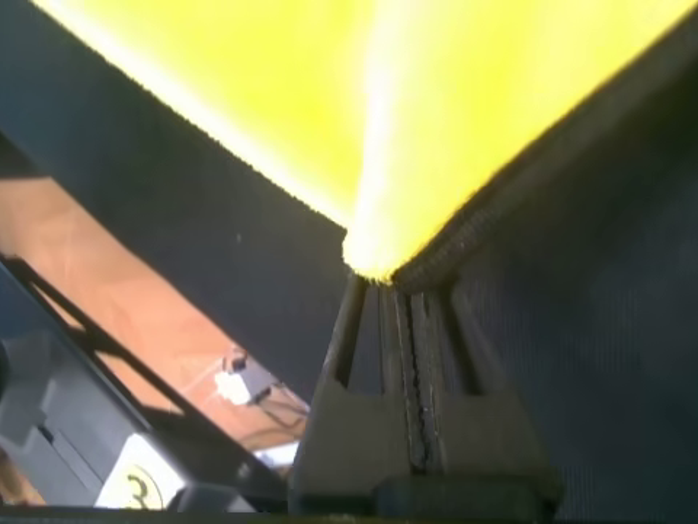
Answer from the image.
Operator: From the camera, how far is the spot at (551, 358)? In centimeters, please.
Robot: From where the picture was taken, the spot at (551, 358) is about 19.4 cm away.
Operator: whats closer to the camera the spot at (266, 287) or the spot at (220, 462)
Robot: Comparing how far the spot at (266, 287) and the spot at (220, 462) are from the camera, the nearer is the spot at (266, 287).
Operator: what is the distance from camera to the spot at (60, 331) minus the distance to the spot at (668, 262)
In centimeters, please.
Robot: The depth gap between the spot at (668, 262) and the farther spot at (60, 331) is 19.4 cm.
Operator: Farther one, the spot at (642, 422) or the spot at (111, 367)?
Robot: Seen from the camera, of the spot at (642, 422) and the spot at (111, 367) the further one is the spot at (111, 367).
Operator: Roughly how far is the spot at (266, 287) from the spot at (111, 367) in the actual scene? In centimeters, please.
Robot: A string stretched from the spot at (266, 287) to the spot at (111, 367) would measure 17.0 cm.
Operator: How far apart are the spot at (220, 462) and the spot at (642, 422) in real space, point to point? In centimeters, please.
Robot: Between the spot at (220, 462) and the spot at (642, 422), the distance is 26.3 cm.
